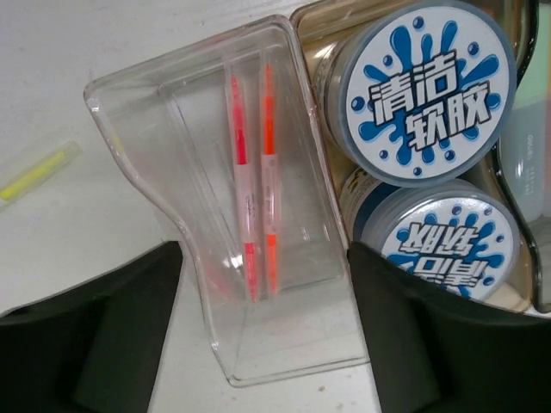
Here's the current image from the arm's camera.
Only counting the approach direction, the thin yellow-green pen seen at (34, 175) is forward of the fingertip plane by 58 millimetres.
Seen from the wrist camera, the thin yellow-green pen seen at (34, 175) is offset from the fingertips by 136 millimetres to the left.
